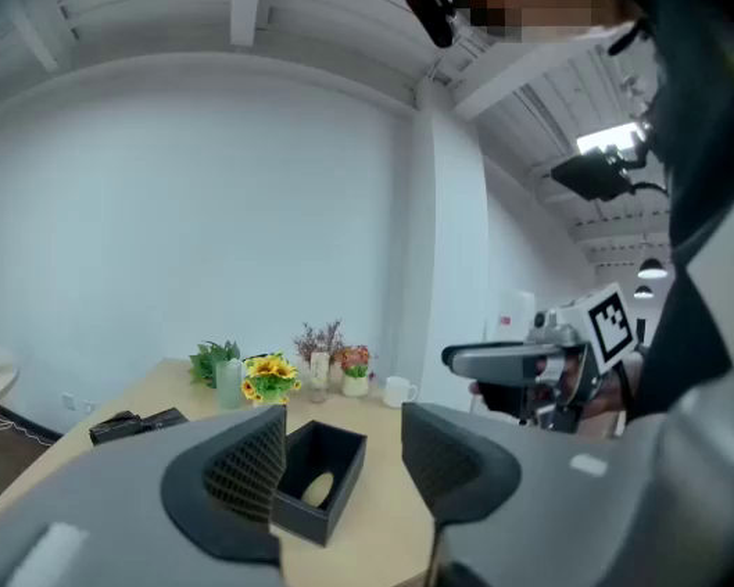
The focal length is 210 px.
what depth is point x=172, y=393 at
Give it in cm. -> 47.6 cm
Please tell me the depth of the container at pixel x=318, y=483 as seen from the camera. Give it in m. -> 0.316 m
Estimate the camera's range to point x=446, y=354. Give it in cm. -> 23.4 cm
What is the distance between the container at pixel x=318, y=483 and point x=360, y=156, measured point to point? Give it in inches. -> 62.9 in
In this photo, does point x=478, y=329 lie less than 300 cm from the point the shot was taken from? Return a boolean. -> true
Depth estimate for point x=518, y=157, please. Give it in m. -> 2.021 m
